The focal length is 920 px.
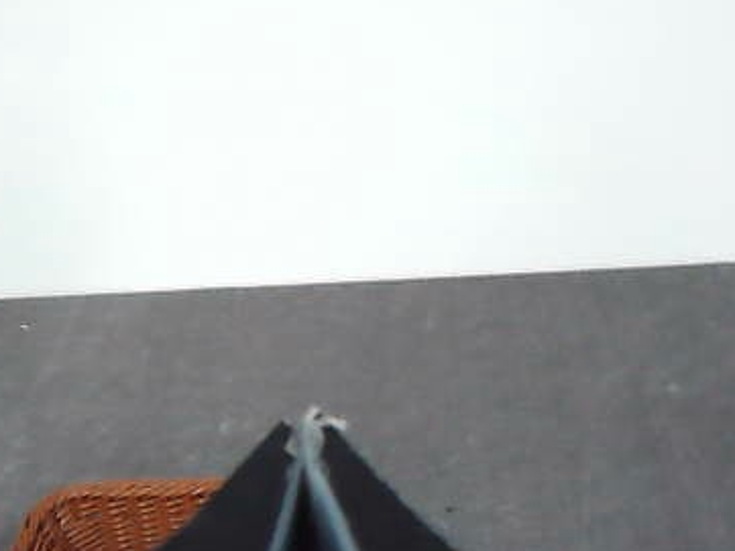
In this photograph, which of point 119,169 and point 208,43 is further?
point 119,169

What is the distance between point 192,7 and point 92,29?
0.281 feet

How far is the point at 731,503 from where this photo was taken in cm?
64.2

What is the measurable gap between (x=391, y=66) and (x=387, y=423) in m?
0.29

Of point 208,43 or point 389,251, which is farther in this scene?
point 389,251

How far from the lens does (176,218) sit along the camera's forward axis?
838 mm

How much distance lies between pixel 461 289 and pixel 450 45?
0.23 meters

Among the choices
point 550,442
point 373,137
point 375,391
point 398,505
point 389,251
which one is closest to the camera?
point 398,505

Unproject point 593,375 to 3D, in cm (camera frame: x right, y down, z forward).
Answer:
(18.1, 8.0, 75.1)

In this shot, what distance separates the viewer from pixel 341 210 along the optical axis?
2.742ft

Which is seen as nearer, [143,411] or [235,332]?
[143,411]

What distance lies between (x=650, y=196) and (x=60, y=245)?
1.780 ft

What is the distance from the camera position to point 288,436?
124mm

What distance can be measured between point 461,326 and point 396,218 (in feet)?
0.38

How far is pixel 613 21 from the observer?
746 mm

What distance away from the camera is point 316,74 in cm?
76.5

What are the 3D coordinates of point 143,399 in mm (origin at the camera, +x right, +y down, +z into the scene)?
(-184, 102, 746)

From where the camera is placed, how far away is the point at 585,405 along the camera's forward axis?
2.369 ft

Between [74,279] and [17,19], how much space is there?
25.4 cm

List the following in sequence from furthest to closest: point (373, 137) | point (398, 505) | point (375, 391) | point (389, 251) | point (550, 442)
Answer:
point (389, 251)
point (373, 137)
point (375, 391)
point (550, 442)
point (398, 505)

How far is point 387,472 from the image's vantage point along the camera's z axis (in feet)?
2.21

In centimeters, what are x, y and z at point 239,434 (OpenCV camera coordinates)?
(-10.0, 12.4, 71.0)

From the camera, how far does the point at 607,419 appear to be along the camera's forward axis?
70.9cm
